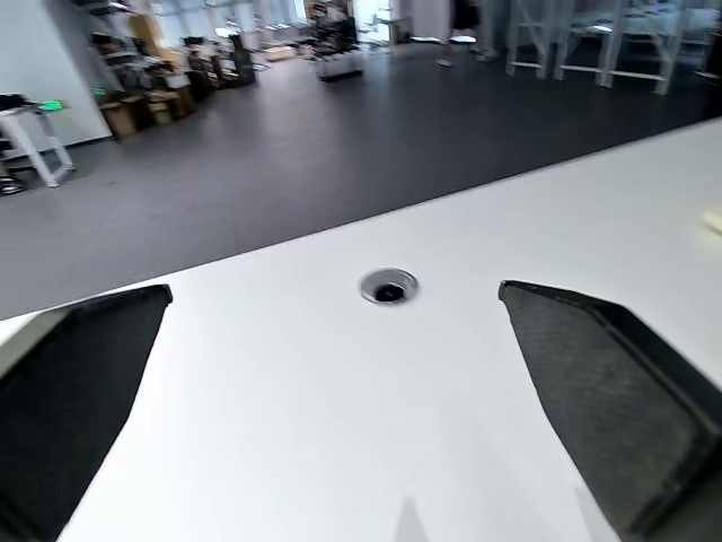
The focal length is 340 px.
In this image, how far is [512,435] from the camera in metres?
0.23

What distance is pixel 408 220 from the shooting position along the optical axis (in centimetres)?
47.9

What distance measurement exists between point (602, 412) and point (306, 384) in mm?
252

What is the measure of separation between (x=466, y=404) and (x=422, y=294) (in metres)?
0.13

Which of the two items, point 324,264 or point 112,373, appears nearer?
point 112,373

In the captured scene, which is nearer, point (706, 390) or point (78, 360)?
point (706, 390)

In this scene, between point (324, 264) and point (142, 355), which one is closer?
point (142, 355)

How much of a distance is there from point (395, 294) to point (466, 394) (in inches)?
5.30

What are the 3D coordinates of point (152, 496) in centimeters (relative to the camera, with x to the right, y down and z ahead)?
(-14.3, 14.0, 22.9)

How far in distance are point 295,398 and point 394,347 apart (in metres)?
0.10

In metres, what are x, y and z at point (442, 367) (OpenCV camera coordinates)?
(0.064, 0.066, 0.282)

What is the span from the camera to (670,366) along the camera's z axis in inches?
1.99

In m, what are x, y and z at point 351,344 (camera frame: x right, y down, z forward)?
(-0.013, 0.052, 0.314)

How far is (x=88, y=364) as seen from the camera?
69 millimetres

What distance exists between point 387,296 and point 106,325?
0.30 metres

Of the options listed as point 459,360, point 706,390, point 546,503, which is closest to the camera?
point 706,390

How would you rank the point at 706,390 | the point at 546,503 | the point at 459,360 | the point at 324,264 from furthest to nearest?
the point at 324,264
the point at 459,360
the point at 546,503
the point at 706,390

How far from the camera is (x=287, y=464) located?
0.775 feet

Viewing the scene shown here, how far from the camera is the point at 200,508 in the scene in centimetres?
22.0

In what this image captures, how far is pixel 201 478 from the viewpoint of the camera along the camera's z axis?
23.6cm

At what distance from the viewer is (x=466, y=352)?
0.29 m

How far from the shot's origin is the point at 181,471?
241 mm

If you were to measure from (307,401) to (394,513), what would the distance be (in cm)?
10.3
